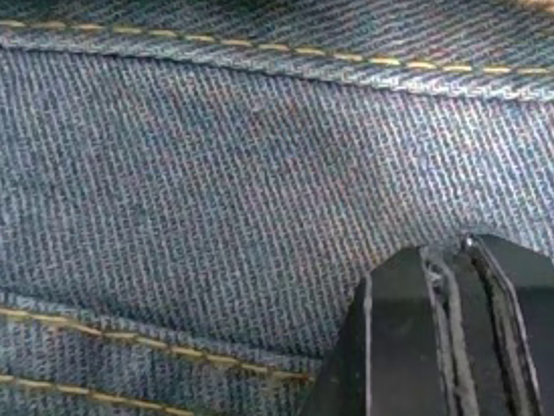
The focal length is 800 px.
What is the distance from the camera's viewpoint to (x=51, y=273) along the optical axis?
101mm

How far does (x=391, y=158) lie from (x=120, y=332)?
0.039 metres

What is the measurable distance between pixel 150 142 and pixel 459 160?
3.9 centimetres

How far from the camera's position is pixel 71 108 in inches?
4.16

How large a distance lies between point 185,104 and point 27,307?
0.031 m

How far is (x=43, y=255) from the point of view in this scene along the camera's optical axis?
0.332 feet

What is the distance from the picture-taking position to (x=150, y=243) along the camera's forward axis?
0.329ft

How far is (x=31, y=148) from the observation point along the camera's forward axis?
0.344 ft

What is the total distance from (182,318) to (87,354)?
1.3cm

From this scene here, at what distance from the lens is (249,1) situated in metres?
0.102

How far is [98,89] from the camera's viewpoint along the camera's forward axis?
106mm

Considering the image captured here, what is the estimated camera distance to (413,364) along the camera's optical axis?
6.7 centimetres

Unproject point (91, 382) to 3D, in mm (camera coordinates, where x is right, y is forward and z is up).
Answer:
(-22, 100, -21)

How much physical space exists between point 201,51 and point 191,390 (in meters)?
0.042

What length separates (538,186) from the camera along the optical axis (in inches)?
3.72

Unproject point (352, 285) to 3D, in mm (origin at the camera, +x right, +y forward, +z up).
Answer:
(9, 96, -9)

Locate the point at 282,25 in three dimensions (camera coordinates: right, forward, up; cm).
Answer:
(0.1, 10.1, 2.3)
